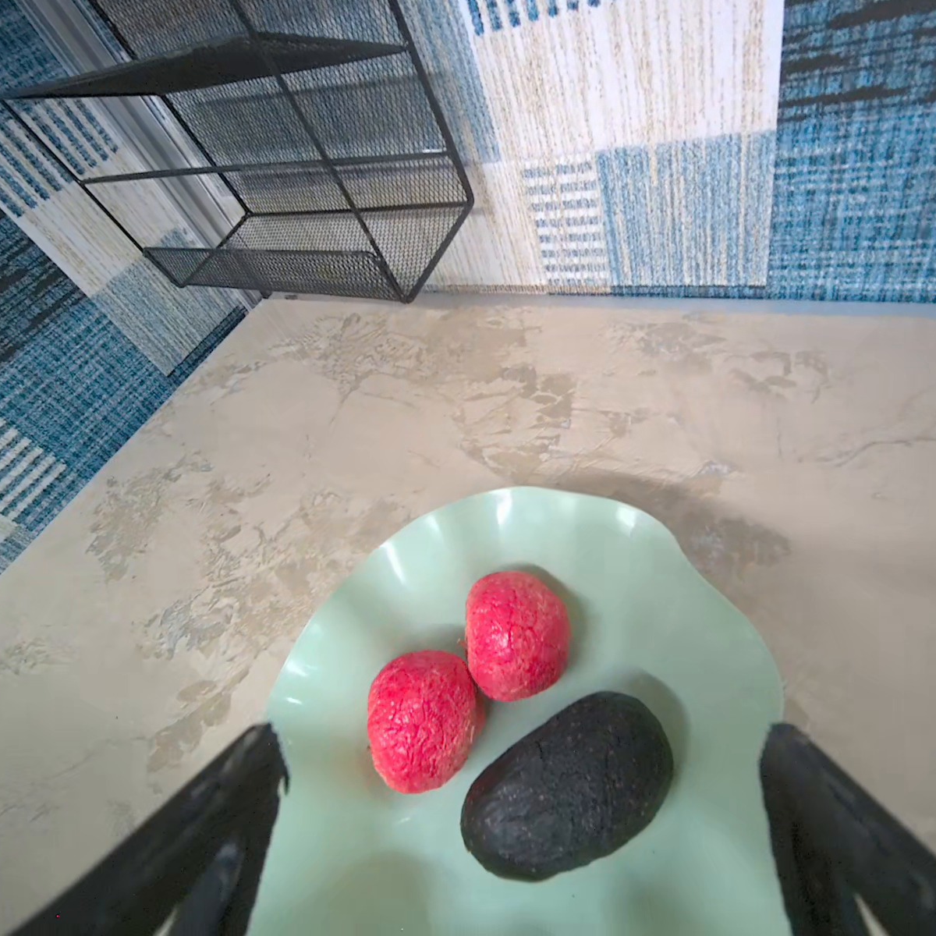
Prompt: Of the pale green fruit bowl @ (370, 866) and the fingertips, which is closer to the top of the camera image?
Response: the fingertips

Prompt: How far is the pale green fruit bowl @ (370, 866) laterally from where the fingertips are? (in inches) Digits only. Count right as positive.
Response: -2.6

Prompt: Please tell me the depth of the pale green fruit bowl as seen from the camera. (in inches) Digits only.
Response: 9.4

